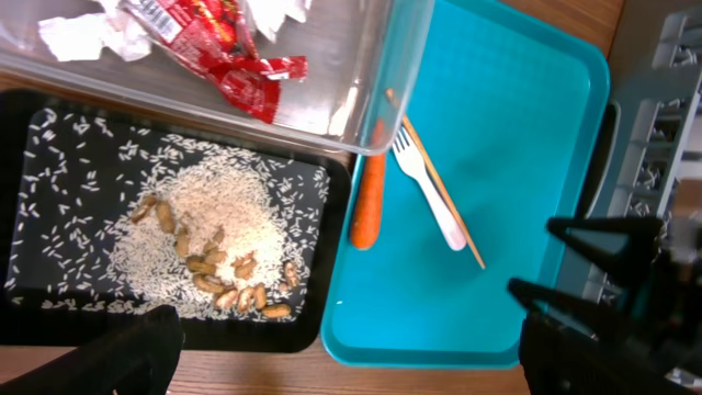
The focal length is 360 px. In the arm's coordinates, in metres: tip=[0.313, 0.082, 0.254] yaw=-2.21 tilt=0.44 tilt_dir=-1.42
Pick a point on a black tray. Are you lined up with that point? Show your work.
Black tray: pixel (35, 327)
Spot straight below the gripper: (264, 195)
Error right in the image ~ -0.188 m
Error up in the image ~ -0.104 m
Image right, in the arm's axes = (cos(yaw), sin(yaw)) = (cos(-2.21), sin(-2.21)) = (-0.597, -0.803)
Image up, in the arm's axes = (-sin(yaw), cos(yaw)) = (0.803, -0.597)
Move = error right * image right + error up * image up = -0.188 * (-0.597, -0.803) + (-0.104) * (0.803, -0.597) = (0.029, 0.213) m
New position = tip + move = (0.313, 0.082) + (0.029, 0.213) = (0.342, 0.295) m
Length of the move = sqrt(0.029**2 + 0.213**2) = 0.215 m
Lined up (within 0.02 m)? 0.215 >= 0.02, so no
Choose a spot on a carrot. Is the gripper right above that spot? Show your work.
Carrot: pixel (369, 201)
Spot straight below the gripper: (264, 195)
Error right in the image ~ 0.098 m
Error up in the image ~ -0.006 m
Image right, in the arm's axes = (cos(yaw), sin(yaw)) = (cos(-2.21), sin(-2.21)) = (-0.597, -0.803)
Image up, in the arm's axes = (-sin(yaw), cos(yaw)) = (0.803, -0.597)
Move = error right * image right + error up * image up = 0.098 * (-0.597, -0.803) + (-0.006) * (0.803, -0.597) = (-0.063, -0.075) m
New position = tip + move = (0.313, 0.082) + (-0.063, -0.075) = (0.250, 0.007) m
Length of the move = sqrt((-0.063)**2 + (-0.075)**2) = 0.098 m
Lined up (within 0.02 m)? 0.098 >= 0.02, so no
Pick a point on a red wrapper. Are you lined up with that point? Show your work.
Red wrapper: pixel (199, 27)
Spot straight below the gripper: (264, 195)
Error right in the image ~ -0.049 m
Error up in the image ~ 0.134 m
Image right, in the arm's axes = (cos(yaw), sin(yaw)) = (cos(-2.21), sin(-2.21)) = (-0.597, -0.803)
Image up, in the arm's axes = (-sin(yaw), cos(yaw)) = (0.803, -0.597)
Move = error right * image right + error up * image up = -0.049 * (-0.597, -0.803) + 0.134 * (0.803, -0.597) = (0.137, -0.041) m
New position = tip + move = (0.313, 0.082) + (0.137, -0.041) = (0.450, 0.041) m
Length of the move = sqrt(0.137**2 + (-0.041)**2) = 0.143 m
Lined up (within 0.02 m)? 0.143 >= 0.02, so no
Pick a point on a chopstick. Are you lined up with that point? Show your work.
Chopstick: pixel (410, 127)
Spot straight below the gripper: (264, 195)
Error right in the image ~ 0.148 m
Error up in the image ~ 0.067 m
Image right, in the arm's axes = (cos(yaw), sin(yaw)) = (cos(-2.21), sin(-2.21)) = (-0.597, -0.803)
Image up, in the arm's axes = (-sin(yaw), cos(yaw)) = (0.803, -0.597)
Move = error right * image right + error up * image up = 0.148 * (-0.597, -0.803) + 0.067 * (0.803, -0.597) = (-0.035, -0.159) m
New position = tip + move = (0.313, 0.082) + (-0.035, -0.159) = (0.278, -0.077) m
Length of the move = sqrt((-0.035)**2 + (-0.159)**2) = 0.163 m
Lined up (within 0.02 m)? 0.163 >= 0.02, so no
